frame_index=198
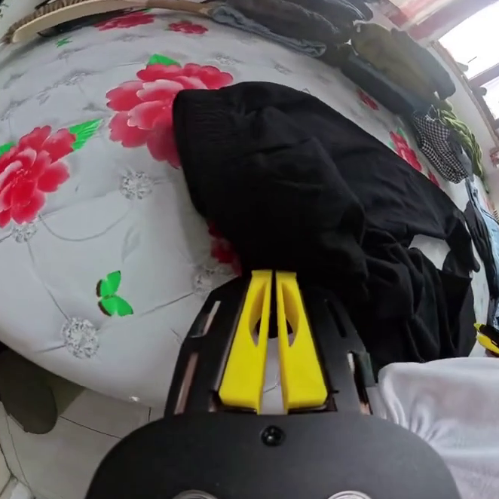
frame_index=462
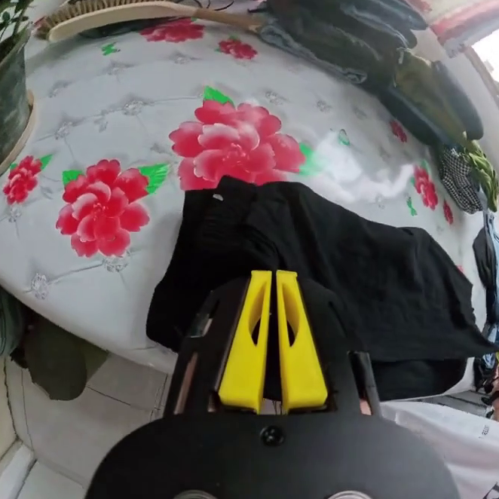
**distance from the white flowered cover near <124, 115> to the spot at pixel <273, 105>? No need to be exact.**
0.27 metres

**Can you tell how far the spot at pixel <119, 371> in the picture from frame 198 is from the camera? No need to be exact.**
0.15 metres

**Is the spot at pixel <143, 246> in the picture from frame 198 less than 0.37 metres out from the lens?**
yes

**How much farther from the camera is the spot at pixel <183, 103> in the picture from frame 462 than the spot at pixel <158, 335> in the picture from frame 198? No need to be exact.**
0.15 metres

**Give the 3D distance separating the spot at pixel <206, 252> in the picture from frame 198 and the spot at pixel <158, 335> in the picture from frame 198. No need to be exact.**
0.09 metres

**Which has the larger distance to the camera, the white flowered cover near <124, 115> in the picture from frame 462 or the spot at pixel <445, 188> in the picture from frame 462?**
the spot at pixel <445, 188> in the picture from frame 462

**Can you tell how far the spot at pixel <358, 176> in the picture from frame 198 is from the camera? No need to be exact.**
0.33 metres

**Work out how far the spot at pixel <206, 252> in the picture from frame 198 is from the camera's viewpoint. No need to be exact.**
0.21 metres

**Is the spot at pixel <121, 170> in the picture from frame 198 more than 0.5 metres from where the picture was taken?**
no

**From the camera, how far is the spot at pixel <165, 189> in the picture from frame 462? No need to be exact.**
0.29 metres

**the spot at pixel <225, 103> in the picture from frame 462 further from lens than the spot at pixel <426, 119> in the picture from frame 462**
no

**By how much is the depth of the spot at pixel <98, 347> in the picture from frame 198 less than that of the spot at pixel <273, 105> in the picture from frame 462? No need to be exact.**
0.22 metres

